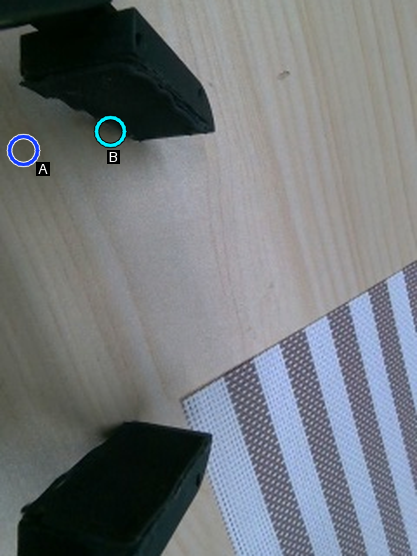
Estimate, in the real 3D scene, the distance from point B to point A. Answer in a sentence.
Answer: It's about 2.2 centimeters.
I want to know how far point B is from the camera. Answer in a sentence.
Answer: Point B sits about 9.7 centimeters away.
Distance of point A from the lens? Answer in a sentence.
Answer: I'd say 8.8 centimeters.
